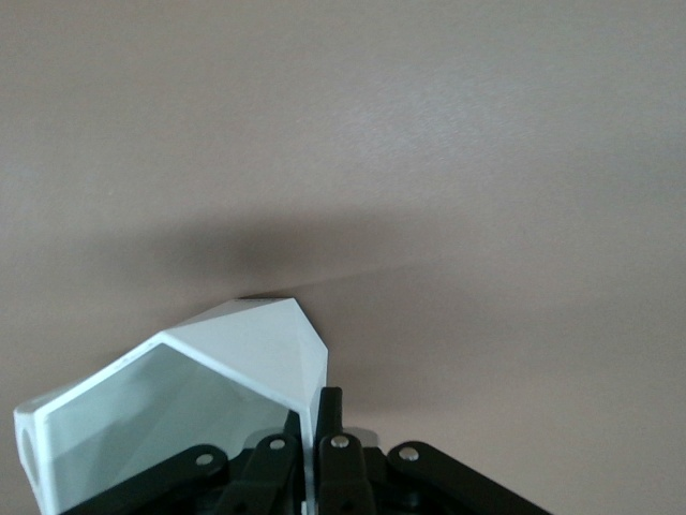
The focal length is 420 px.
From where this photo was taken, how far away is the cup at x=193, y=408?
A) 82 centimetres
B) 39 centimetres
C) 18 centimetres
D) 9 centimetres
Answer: C)
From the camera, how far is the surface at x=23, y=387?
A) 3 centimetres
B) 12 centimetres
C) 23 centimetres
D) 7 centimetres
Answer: C)
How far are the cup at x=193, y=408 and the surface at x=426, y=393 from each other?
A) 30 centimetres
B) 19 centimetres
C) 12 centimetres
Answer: C)
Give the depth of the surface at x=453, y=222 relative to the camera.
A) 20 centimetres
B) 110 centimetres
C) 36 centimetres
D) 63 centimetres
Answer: A)
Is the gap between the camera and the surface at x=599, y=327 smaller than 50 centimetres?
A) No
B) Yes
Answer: B)
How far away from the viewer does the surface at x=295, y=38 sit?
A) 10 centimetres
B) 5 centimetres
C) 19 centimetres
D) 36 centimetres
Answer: C)
